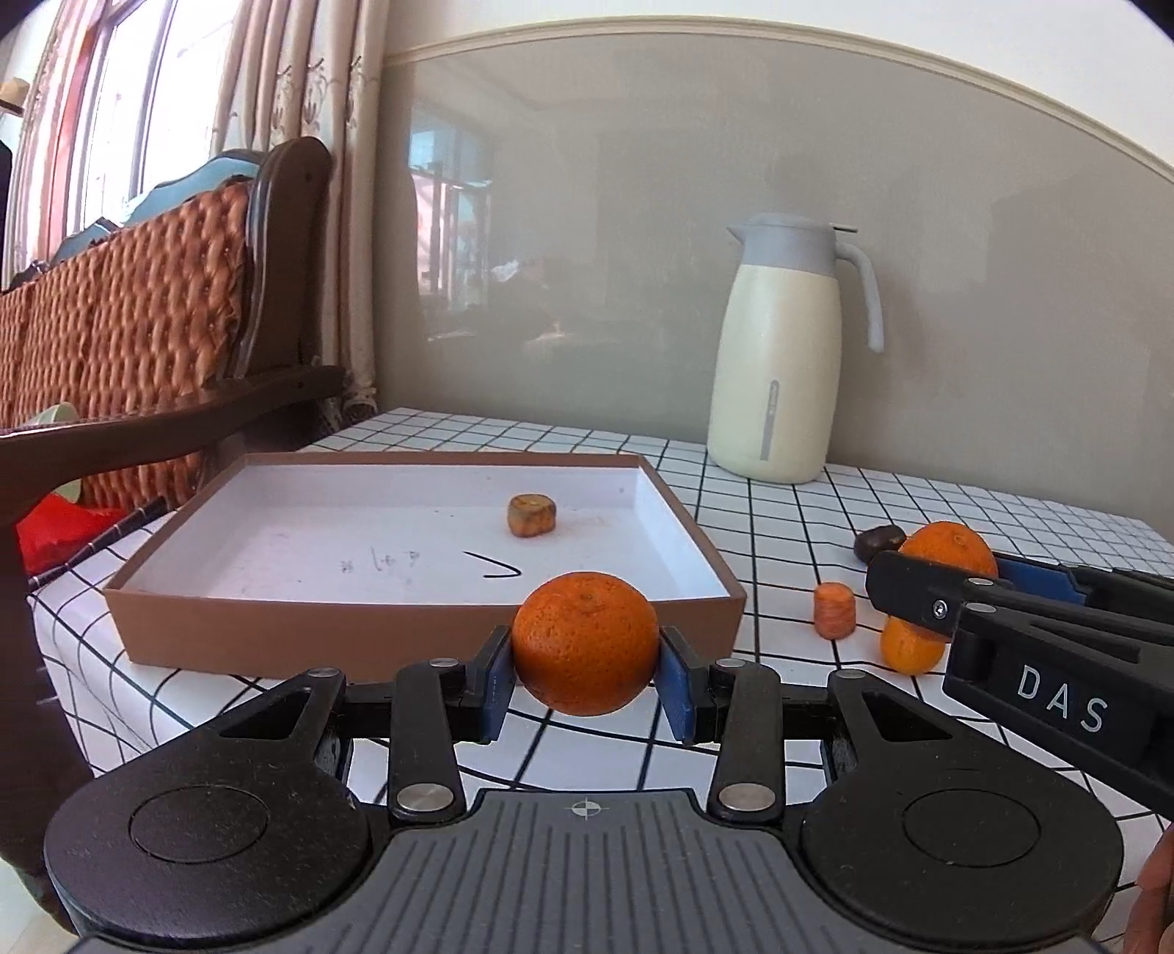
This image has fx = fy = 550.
Of the two upright gridlines in a rule-of-thirds overlay, which one, right or left, is more distant from the cream jug?
[A] left
[B] right
[A]
To move the cream jug farther from the middle of the picture, which way would it have to go, left or right?
[A] right
[B] left
[A]
Scanning the photo from the right edge inward, does the orange @ (x=585, y=643) show up earlier than the short carrot chunk?
[A] no
[B] yes
[A]
Pulled directly away from the camera, would the short carrot chunk lead the way ahead of the cream jug?
[A] no
[B] yes
[A]
Which way should the camera pan to push the short carrot chunk out of the frame as quickly as possible: left or right?
[A] left
[B] right
[A]
First claim: the cream jug is nearer the camera than the orange @ (x=585, y=643). Second claim: the orange @ (x=585, y=643) is nearer the camera than the cream jug. Which is false, the second claim or the first claim?
[A] the first claim
[B] the second claim
[A]
